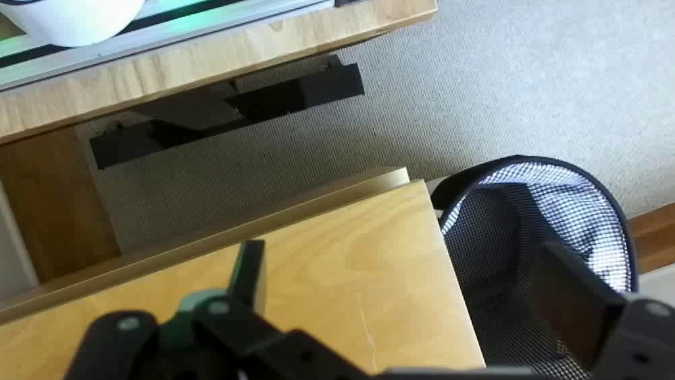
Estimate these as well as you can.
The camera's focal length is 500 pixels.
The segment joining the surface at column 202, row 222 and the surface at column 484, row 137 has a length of 0.72m.
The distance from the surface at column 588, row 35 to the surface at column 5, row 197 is 1.49m.
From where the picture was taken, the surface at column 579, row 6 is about 1.24m away.
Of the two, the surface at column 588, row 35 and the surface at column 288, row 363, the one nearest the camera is the surface at column 288, row 363.
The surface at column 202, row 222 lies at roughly 1.22m from the camera.
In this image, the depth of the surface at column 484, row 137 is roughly 1.24m.
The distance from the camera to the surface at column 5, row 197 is 1.21m.
